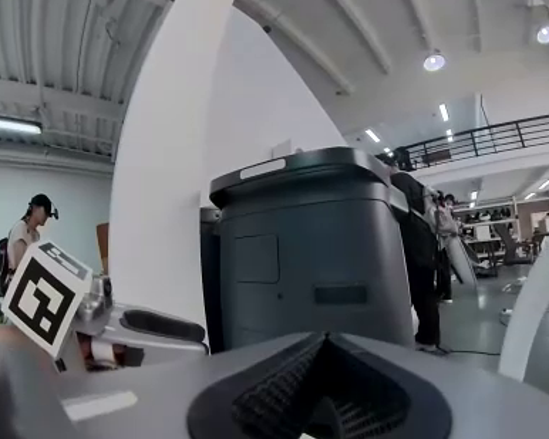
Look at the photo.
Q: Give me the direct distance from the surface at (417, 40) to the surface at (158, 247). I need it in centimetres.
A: Looks like 641 cm.
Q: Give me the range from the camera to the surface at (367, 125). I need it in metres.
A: Estimated at 5.38 m.
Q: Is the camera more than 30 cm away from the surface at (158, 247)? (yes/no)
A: Yes
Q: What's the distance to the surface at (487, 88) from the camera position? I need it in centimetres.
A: The surface at (487, 88) sits about 310 cm away.
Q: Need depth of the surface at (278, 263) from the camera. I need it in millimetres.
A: Depth: 520 mm.
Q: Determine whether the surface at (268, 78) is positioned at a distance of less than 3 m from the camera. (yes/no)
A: Yes
